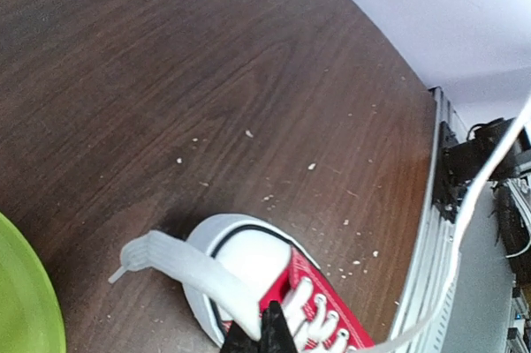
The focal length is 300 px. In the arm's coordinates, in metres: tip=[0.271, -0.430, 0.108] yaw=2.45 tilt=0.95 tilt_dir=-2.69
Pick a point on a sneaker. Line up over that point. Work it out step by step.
Sneaker: at (237, 265)
Where the gripper would land: (190, 299)
Offset right in the image ≈ 0.020 m
Offset up in the image ≈ 0.021 m
Image right, in the arm's axes = (cos(yaw), sin(yaw)) = (cos(2.45), sin(2.45)) = (-0.770, 0.638)
Image up, in the arm's axes = (-sin(yaw), cos(yaw)) = (-0.638, -0.770)
Move = offset right × image right + offset up × image up = 0.020 × (-0.770, 0.638) + 0.021 × (-0.638, -0.770) = (-0.029, -0.003) m
Target = tip + move = (0.271, -0.430) + (-0.029, -0.003) = (0.242, -0.433) m
Length of the move = √((-0.029)² + (-0.003)²) = 0.029 m
Lined up to begin with (within 0.02 m)? 0.029 ≥ 0.02, so no
